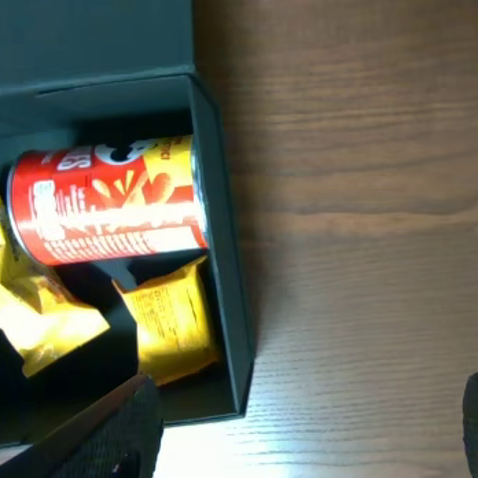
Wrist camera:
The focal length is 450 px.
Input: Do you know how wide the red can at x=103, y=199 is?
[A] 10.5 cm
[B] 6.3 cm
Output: [B]
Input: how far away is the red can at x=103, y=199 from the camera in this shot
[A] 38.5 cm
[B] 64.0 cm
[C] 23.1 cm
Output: [C]
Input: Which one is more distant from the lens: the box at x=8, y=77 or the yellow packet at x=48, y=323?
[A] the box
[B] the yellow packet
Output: [B]
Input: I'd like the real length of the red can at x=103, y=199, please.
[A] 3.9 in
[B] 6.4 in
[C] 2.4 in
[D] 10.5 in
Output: [A]
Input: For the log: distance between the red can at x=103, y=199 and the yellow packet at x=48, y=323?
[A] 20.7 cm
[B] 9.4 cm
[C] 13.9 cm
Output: [B]
